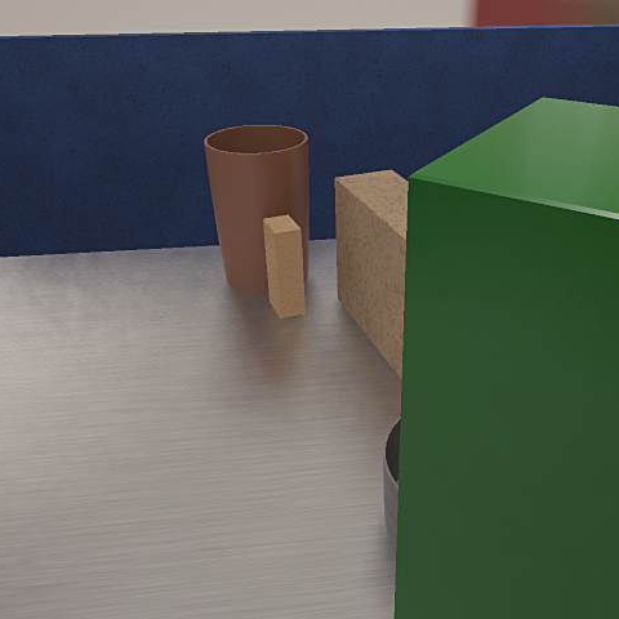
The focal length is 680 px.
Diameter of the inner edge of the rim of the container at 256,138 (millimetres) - 83 mm
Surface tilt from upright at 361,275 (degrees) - 0°
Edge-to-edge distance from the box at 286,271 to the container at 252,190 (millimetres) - 10 mm
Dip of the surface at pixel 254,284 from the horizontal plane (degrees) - 86°
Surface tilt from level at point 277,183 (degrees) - 89°
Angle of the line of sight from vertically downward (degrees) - 60°
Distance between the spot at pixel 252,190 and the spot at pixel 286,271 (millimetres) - 73 mm
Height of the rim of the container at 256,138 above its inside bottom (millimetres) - 129 mm
